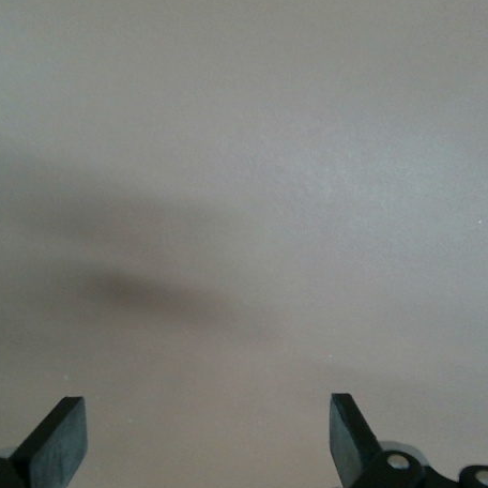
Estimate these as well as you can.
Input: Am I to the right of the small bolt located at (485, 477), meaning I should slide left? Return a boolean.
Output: false
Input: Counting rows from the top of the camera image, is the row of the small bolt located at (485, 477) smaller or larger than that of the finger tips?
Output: larger
